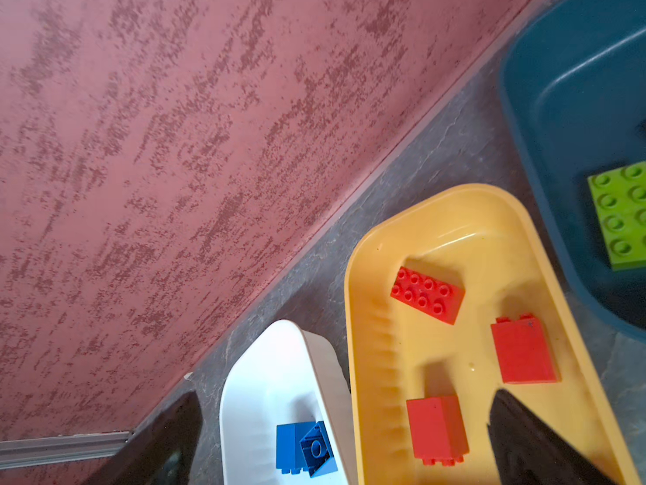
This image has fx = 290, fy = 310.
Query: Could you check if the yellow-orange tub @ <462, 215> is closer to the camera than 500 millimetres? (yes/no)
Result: yes
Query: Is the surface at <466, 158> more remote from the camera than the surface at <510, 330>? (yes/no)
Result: yes
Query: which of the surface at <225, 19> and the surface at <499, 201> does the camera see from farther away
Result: the surface at <225, 19>
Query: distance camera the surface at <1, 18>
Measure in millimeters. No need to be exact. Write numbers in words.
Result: two hundred twenty-nine millimetres
